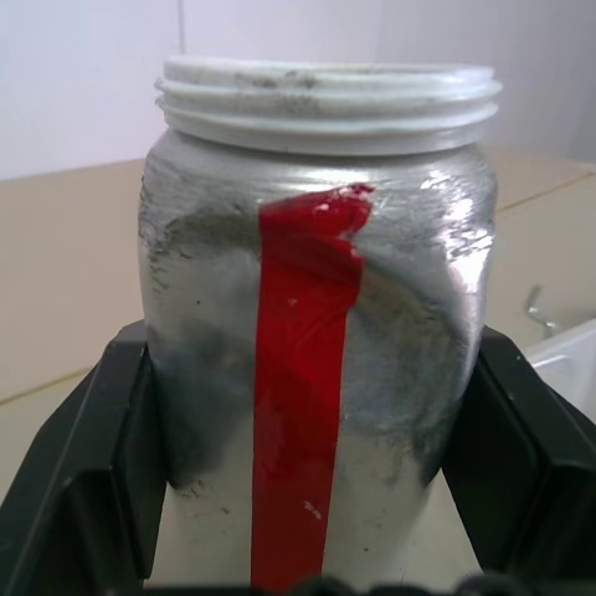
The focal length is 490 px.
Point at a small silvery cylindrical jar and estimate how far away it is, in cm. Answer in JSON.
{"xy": [327, 378], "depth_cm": 6.0}
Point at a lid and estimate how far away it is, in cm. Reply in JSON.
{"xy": [275, 106], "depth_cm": 5.5}
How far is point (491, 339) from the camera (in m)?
0.075
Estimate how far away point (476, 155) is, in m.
0.064
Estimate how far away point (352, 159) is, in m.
0.056
